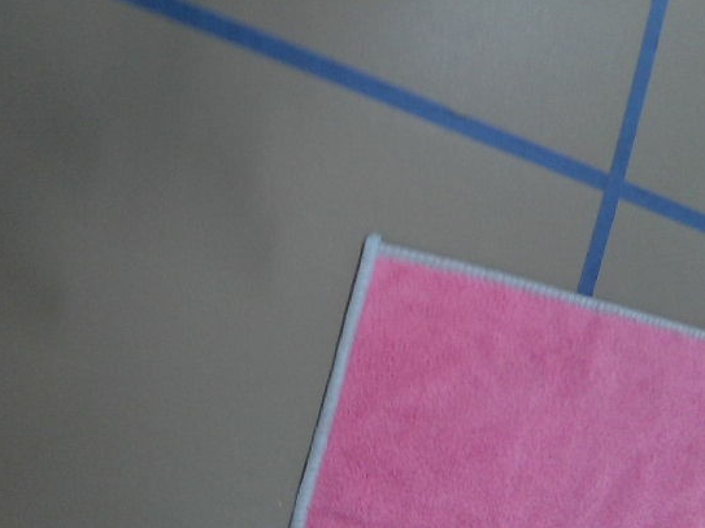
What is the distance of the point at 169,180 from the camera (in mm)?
247

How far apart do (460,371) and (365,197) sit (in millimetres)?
95

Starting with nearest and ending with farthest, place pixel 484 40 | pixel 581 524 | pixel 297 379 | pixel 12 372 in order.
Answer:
pixel 12 372 < pixel 297 379 < pixel 484 40 < pixel 581 524

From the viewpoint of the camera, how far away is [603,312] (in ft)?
1.025

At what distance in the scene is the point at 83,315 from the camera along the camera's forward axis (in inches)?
9.41

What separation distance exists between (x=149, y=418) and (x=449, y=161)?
0.175 metres

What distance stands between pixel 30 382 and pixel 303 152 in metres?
0.144

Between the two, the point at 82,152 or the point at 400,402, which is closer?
the point at 82,152

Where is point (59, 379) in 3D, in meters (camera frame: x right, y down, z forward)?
(-0.116, 0.046, 0.237)

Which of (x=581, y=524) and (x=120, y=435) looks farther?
(x=581, y=524)

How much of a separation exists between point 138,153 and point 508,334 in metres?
0.189

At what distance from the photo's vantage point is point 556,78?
0.301 meters

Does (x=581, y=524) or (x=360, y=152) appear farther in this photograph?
(x=581, y=524)

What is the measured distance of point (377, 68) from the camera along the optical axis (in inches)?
10.73

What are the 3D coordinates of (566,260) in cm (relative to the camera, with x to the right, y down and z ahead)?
(10.8, -0.2, 30.5)

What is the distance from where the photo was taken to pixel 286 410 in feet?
0.868

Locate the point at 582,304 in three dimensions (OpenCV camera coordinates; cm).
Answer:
(11.7, 2.1, 30.9)

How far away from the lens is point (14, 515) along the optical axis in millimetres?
233

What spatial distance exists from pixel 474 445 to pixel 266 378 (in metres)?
0.108

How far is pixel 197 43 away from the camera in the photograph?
0.249 meters

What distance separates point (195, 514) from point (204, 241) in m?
0.116

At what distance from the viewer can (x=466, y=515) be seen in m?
0.291

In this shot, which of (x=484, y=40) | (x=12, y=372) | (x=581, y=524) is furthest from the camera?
(x=581, y=524)
